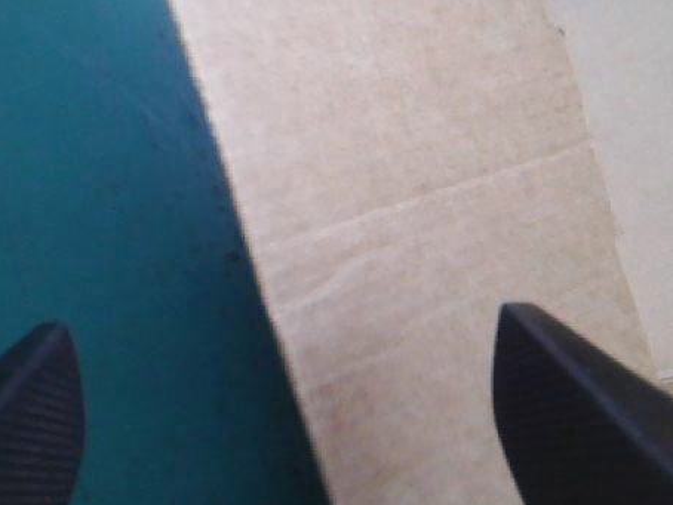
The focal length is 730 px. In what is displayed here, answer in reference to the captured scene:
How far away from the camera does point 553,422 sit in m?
0.102

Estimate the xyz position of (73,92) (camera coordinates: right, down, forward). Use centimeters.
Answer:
(-9.5, -5.8, 25.6)

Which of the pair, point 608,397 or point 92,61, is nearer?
point 608,397

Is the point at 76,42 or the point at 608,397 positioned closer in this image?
the point at 608,397

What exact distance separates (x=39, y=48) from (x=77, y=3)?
22 millimetres

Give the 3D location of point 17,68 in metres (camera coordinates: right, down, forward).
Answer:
(-0.117, -0.067, 0.256)

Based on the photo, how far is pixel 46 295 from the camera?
0.268 metres

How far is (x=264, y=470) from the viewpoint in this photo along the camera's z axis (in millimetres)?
274

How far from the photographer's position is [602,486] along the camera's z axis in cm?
9.0

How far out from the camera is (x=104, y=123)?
10.13 inches

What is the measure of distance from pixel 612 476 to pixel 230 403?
19.9 centimetres

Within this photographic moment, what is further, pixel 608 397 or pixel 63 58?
pixel 63 58

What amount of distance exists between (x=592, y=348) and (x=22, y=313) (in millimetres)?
224

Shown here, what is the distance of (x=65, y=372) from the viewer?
0.111m

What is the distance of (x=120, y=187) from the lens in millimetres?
261

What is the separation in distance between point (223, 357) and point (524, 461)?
0.170 m

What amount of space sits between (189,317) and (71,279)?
0.046 m

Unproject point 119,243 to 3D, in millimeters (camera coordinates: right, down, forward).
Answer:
(-79, -3, 265)

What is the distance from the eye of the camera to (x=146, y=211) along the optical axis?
26.2cm

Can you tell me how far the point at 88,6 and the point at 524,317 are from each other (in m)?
0.204

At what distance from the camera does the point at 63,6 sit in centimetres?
25.0
